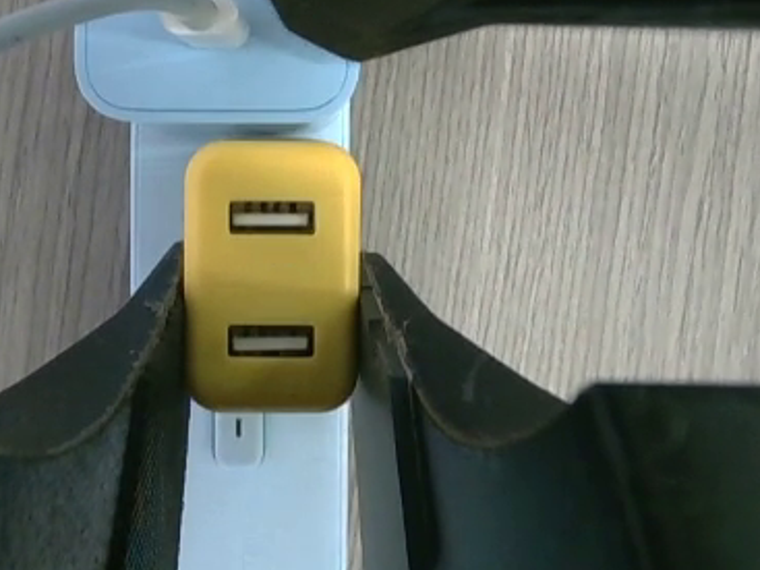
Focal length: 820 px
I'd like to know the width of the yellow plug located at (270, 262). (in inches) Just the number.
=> 1.0
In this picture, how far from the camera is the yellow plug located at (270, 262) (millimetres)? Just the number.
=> 118
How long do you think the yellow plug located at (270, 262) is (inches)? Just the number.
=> 1.5
